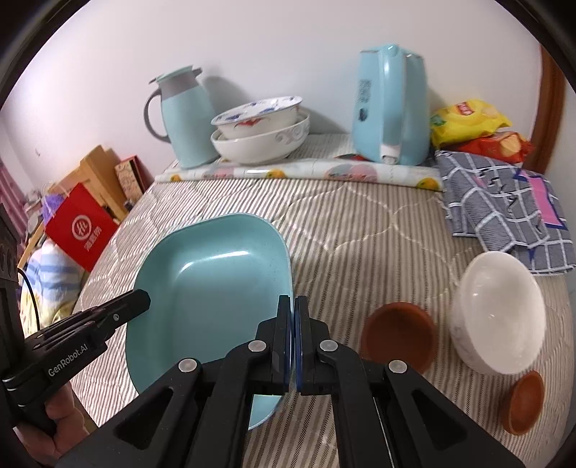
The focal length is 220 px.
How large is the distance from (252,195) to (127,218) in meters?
0.323

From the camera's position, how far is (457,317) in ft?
0.454

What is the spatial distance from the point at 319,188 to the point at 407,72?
236mm

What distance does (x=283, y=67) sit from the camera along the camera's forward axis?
1.184 ft

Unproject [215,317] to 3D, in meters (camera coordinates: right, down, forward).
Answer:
(-0.058, 0.054, 0.153)

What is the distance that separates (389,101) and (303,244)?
0.703 ft

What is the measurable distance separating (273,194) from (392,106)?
0.225m

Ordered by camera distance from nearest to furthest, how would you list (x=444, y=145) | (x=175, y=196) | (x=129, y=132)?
(x=444, y=145), (x=175, y=196), (x=129, y=132)

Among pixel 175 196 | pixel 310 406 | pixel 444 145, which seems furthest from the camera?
pixel 175 196

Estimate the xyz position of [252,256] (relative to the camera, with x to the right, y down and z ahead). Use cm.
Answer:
(-3.0, 0.8, 16.5)

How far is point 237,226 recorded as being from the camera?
162mm

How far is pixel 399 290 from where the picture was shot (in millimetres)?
215

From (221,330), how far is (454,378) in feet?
0.721

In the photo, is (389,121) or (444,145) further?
(444,145)

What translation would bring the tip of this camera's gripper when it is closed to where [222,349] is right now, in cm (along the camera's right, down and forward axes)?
(-5.1, 3.7, 1.1)

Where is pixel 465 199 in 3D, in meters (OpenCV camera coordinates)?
(0.215, -0.057, 0.210)

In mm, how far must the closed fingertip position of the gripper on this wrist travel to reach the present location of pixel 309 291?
109

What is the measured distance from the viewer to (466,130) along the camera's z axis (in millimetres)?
262

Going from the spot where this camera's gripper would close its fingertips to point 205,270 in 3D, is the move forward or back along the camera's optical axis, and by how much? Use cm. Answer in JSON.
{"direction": "forward", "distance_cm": 4.5}

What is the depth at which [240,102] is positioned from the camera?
445mm

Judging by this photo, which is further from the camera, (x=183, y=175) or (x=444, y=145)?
(x=183, y=175)

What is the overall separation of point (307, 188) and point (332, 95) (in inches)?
9.65

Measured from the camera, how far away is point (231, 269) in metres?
0.168

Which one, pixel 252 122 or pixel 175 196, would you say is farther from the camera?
pixel 175 196

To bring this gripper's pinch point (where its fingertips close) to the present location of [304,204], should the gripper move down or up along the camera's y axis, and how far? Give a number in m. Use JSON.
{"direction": "up", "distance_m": 0.097}

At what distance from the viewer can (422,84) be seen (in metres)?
0.229

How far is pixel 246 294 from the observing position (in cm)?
15.5
